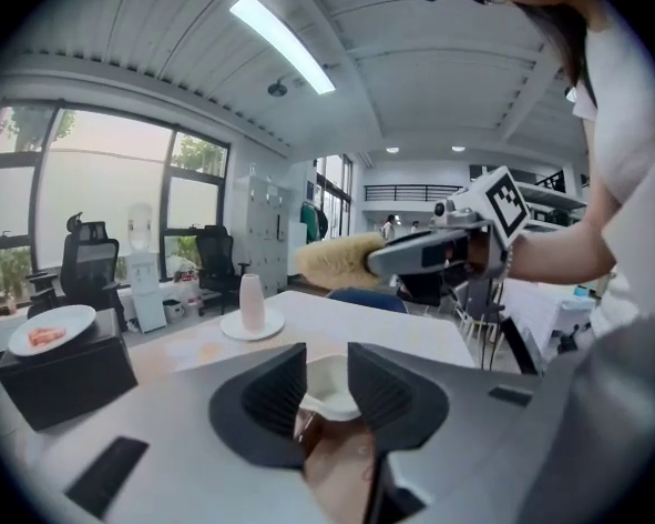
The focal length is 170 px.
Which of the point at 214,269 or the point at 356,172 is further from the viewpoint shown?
the point at 356,172

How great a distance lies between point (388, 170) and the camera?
169.11 inches

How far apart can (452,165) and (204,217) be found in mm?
5730

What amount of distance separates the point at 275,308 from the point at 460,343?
51.0 cm

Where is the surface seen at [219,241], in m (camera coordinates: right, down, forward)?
(-1.438, -0.275, 2.010)

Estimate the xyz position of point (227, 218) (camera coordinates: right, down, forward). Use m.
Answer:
(-1.510, -0.665, 2.277)

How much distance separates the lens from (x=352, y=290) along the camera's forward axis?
0.65 meters

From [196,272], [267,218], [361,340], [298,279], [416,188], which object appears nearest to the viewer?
[361,340]

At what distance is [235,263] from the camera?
7.218ft

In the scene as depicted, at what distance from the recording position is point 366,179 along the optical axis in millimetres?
4584

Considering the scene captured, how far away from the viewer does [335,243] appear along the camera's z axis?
0.565 feet

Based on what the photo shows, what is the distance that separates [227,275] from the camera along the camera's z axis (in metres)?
2.04

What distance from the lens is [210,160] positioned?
2003 millimetres

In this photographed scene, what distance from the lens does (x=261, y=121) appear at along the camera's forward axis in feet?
6.82

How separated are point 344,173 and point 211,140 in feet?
11.64

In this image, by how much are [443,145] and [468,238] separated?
9.446 feet

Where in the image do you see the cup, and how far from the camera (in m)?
(329, 386), 0.212 m

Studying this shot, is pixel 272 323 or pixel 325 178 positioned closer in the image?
pixel 272 323
